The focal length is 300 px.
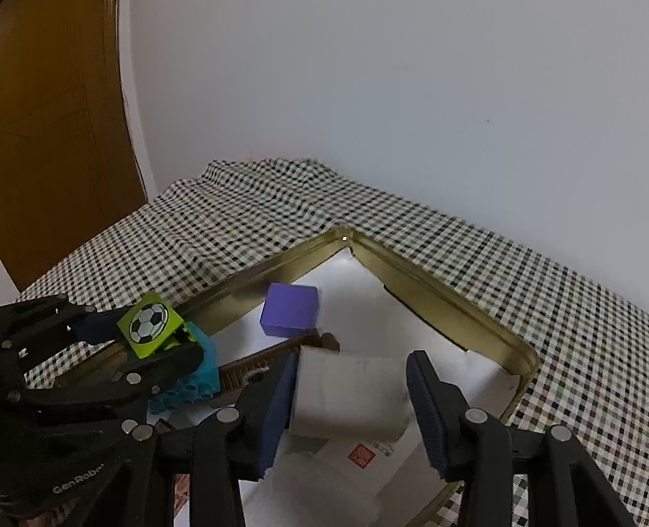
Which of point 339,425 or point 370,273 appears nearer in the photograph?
point 339,425

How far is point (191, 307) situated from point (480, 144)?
1.383ft

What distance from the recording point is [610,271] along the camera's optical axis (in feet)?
0.966

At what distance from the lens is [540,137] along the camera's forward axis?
0.980ft

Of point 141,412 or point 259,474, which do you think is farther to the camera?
point 141,412

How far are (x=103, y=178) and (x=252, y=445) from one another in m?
1.618

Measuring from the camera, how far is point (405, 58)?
361 mm

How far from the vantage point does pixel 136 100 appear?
1.067 meters

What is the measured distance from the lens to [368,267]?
0.985 feet

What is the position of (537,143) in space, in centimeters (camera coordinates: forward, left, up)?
(30.6, -28.1, 16.9)

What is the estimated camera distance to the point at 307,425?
0.339 ft

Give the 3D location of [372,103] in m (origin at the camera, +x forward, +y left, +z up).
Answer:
(0.443, -0.074, 0.267)

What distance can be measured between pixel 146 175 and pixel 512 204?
158.7 cm

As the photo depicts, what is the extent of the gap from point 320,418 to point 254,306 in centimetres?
21.2

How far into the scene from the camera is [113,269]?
432 mm

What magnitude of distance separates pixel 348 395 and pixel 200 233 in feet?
1.516

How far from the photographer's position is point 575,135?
0.259m

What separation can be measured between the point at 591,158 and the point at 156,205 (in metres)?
0.797

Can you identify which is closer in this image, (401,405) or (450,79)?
(401,405)

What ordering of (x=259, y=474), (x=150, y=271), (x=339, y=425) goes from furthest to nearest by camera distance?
(x=150, y=271)
(x=339, y=425)
(x=259, y=474)

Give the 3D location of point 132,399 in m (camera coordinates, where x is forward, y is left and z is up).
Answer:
(0.115, 0.097, -0.064)

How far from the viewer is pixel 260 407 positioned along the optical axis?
8.1 centimetres

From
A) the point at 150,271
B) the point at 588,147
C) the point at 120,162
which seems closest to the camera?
the point at 588,147
